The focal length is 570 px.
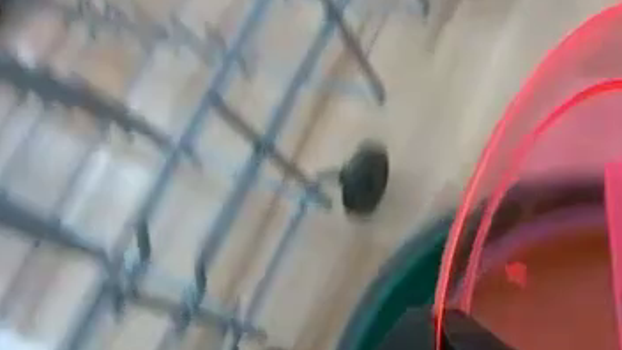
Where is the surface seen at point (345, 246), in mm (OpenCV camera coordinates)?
(22, 44, 351)

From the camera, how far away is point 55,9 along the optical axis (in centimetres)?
53.3

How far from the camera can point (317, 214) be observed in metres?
0.367

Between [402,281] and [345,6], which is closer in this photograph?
[402,281]

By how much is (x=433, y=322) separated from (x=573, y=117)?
5.2 cm

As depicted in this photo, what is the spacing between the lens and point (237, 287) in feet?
1.212

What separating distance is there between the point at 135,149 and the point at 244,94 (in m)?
0.093

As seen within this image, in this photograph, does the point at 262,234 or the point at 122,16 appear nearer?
the point at 262,234

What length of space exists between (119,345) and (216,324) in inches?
2.87

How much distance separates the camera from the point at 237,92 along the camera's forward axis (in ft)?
1.402

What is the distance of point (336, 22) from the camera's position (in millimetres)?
419

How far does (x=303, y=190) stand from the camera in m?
0.378

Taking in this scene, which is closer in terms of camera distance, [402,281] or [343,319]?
[402,281]

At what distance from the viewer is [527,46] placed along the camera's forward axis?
0.354 metres

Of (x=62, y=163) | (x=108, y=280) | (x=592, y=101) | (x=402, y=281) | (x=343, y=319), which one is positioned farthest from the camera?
(x=62, y=163)

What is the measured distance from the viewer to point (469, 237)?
10.2 centimetres

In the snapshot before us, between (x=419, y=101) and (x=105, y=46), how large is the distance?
270 mm

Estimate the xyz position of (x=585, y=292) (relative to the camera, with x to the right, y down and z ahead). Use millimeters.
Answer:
(59, 25, 115)

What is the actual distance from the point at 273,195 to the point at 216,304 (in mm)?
80

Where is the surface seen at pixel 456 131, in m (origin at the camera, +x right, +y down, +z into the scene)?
(0.091, -0.027, 0.351)

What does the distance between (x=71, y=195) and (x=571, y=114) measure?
41.0 cm

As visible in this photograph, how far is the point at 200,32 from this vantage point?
1.515 ft

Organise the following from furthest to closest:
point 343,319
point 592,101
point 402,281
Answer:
point 343,319 → point 402,281 → point 592,101
